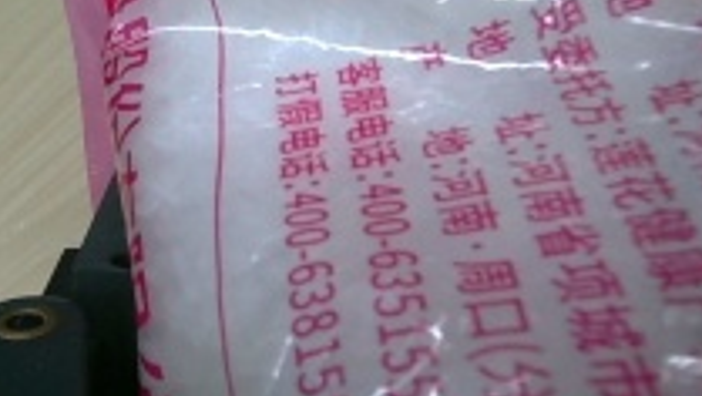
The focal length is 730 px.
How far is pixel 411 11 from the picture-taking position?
92mm

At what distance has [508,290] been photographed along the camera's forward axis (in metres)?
0.07

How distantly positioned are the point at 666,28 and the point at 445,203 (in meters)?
0.03

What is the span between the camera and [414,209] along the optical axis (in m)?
0.08

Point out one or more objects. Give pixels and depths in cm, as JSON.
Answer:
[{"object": "pink-printed bag", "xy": [582, 229], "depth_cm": 7.5}]

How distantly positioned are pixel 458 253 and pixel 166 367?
0.104 feet

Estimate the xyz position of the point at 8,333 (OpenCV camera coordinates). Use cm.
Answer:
(-3.4, 1.4, 6.9)

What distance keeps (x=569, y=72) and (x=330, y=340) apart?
0.04 meters

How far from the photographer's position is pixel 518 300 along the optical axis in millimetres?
70

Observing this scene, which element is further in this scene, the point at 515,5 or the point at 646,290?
the point at 515,5

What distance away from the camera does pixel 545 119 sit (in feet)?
0.28

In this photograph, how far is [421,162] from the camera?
8.2cm

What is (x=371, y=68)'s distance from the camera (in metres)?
0.09

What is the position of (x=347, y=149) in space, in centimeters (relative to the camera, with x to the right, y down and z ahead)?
(-0.1, -0.5, 8.4)

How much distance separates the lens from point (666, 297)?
0.07 metres

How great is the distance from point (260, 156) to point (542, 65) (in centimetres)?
3.5

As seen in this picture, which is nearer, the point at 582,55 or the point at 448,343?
the point at 448,343
